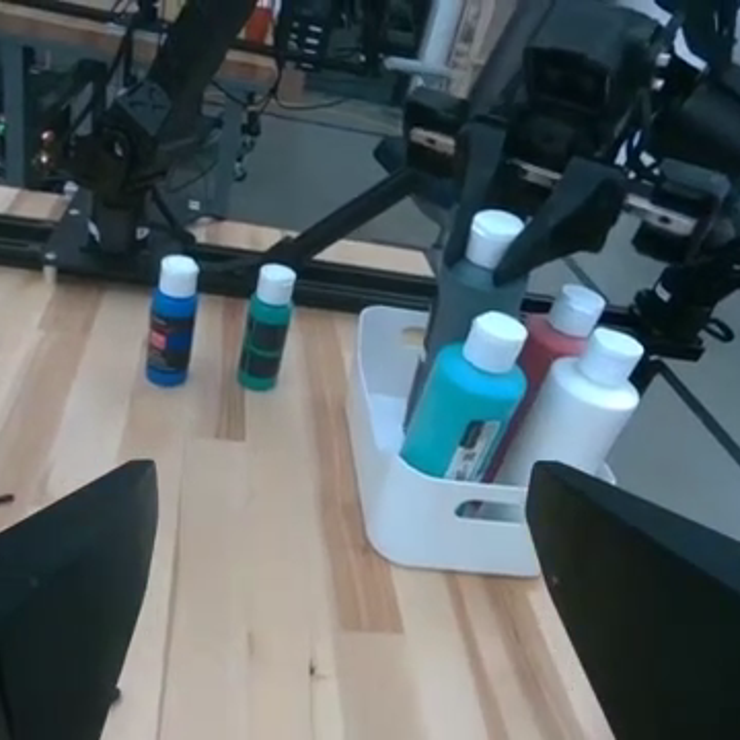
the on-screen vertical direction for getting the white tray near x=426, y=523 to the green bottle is up
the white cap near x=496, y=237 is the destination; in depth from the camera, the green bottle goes closer
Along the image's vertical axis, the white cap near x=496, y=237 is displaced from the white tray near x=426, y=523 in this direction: up.
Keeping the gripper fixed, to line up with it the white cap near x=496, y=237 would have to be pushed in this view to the left.
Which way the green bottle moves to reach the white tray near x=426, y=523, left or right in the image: right.
